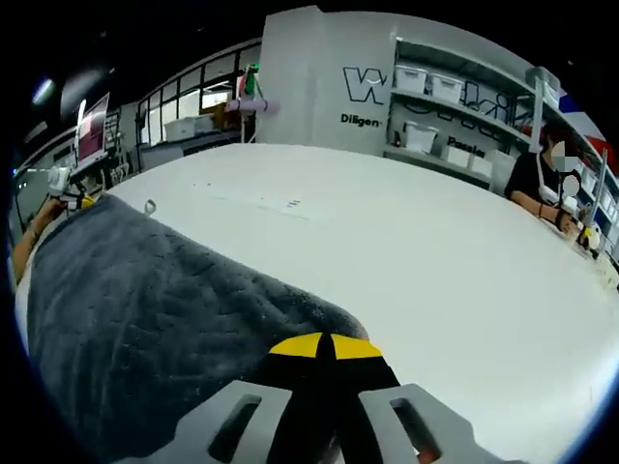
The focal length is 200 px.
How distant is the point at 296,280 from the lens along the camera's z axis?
0.552ft

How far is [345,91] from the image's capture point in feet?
6.30

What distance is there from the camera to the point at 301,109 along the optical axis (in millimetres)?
2114

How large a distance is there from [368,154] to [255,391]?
8.216 ft

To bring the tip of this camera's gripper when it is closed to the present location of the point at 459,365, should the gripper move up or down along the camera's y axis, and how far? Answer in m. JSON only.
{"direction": "down", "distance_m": 0.033}

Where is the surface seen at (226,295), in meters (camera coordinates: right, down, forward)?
(-0.069, 0.039, 0.135)

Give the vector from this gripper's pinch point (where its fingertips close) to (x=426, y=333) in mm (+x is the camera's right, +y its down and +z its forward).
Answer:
(67, 13, 0)

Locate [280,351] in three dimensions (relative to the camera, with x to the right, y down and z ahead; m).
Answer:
(-0.019, 0.053, 0.088)

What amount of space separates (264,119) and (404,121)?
5.636 feet

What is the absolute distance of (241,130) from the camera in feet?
7.46

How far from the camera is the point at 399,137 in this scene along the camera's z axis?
5.754 feet

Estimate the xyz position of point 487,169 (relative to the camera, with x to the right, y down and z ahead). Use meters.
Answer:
(1.555, -0.670, 1.347)

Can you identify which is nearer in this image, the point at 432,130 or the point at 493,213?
the point at 493,213

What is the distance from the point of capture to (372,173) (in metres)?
0.49

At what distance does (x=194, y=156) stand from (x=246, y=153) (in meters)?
0.24

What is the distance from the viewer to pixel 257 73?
190.8 centimetres

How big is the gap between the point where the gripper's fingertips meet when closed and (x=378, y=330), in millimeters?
31

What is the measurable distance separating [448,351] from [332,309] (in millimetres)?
94

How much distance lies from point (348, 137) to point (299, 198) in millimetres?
2266

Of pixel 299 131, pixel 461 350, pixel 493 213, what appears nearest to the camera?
pixel 461 350

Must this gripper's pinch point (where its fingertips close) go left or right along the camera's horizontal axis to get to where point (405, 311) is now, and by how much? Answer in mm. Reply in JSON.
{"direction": "right", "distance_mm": 56}

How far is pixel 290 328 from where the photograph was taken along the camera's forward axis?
0.12 meters

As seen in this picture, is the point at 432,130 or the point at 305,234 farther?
the point at 432,130

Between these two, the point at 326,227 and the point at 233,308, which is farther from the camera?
the point at 326,227

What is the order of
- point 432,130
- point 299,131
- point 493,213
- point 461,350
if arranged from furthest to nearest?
point 299,131, point 432,130, point 493,213, point 461,350

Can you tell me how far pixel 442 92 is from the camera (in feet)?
3.78

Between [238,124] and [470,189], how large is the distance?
9.114ft
